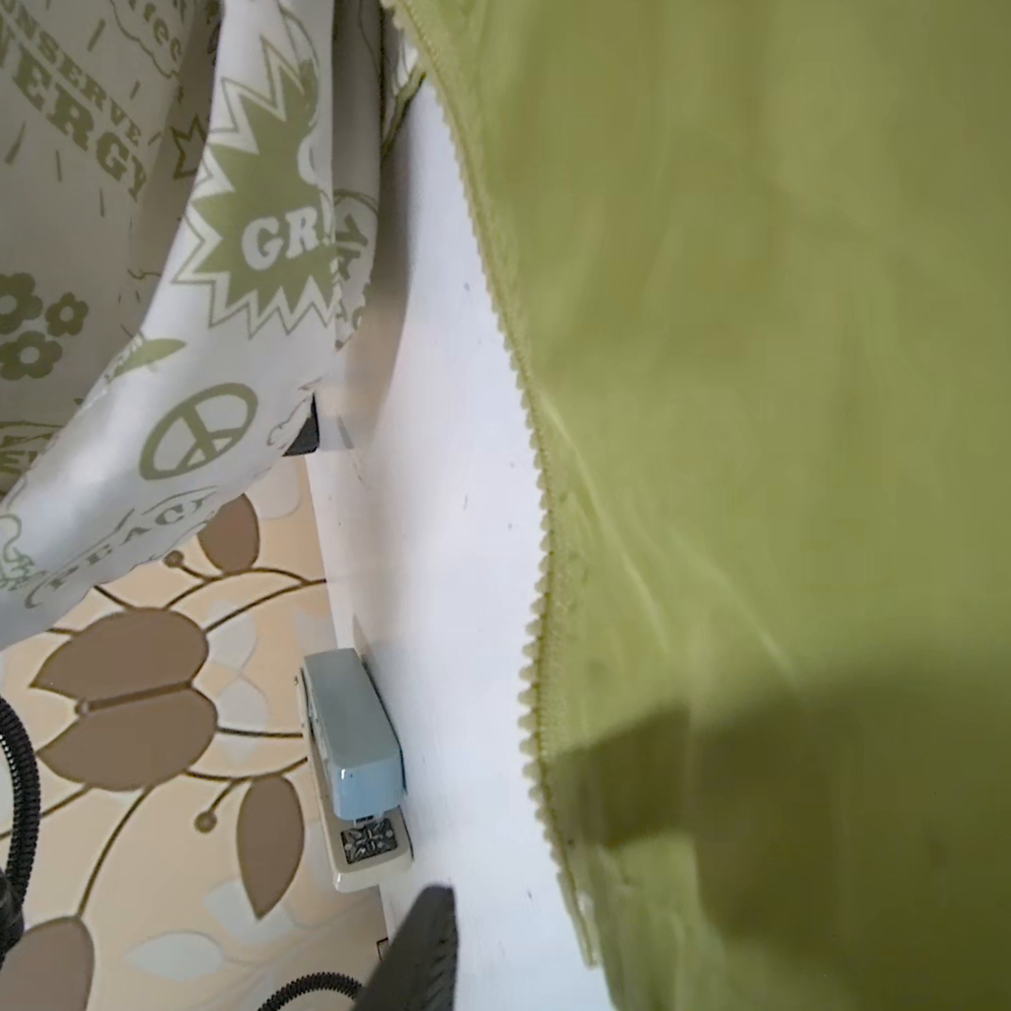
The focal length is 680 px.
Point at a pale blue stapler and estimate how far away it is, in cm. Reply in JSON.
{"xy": [358, 768], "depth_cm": 33.1}
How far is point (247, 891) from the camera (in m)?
0.61
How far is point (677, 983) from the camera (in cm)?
8.7
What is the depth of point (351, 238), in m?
0.18
